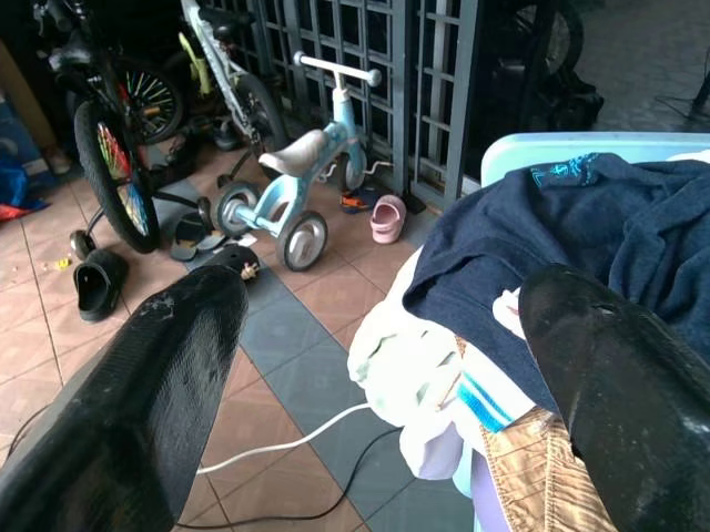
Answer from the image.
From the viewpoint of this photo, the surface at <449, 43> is 1114mm away.
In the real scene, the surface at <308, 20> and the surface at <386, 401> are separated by 1383mm, point to point.
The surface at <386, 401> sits 415mm from the camera.
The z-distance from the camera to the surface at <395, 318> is 391mm.
